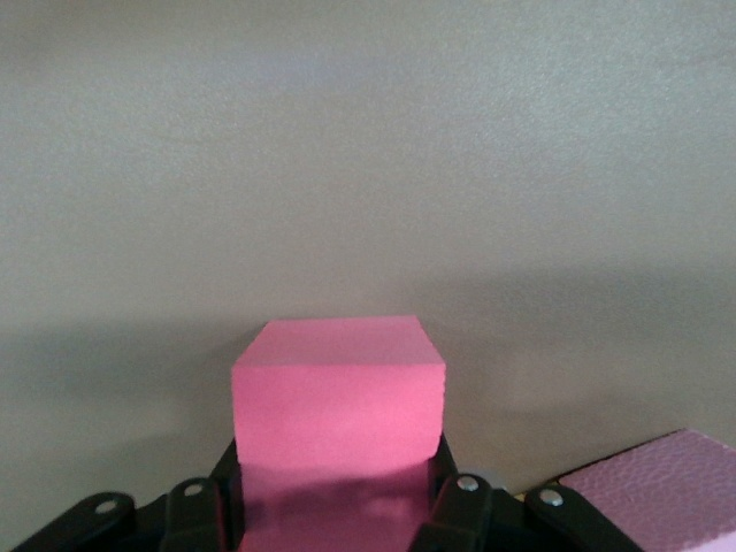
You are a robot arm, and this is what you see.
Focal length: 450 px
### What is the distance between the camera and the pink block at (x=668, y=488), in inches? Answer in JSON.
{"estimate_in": 6.1}

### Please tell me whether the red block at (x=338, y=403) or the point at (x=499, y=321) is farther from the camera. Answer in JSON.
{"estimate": "point at (x=499, y=321)"}

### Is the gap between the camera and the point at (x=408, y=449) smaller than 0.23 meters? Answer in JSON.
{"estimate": true}

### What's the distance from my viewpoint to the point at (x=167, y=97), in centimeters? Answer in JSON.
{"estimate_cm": 17.2}

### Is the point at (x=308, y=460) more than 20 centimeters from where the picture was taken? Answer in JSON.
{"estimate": false}

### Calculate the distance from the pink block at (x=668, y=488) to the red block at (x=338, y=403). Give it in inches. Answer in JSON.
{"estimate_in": 5.0}

